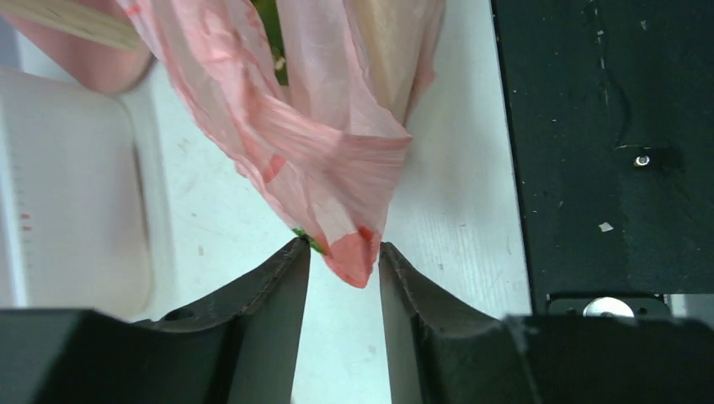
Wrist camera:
How far does the camera sit from point (43, 213)?
Answer: about 34.7 cm
I need the actual distance from point (53, 145) to point (597, 172), not the on-screen one.
Answer: about 49.0 cm
How much distance separates the camera from point (53, 145)?
Answer: about 36.6 cm
For this image, is the camera closer to point (397, 300) or not, when compared with point (602, 223)?
Answer: yes
Which object lies further away from the lens, point (597, 172) or point (263, 115)?
Answer: point (597, 172)
So how far is point (263, 115) from point (602, 223)?
Answer: about 23.9 cm
Estimate how far from the lens point (211, 283) is.
Answer: about 42.7 cm
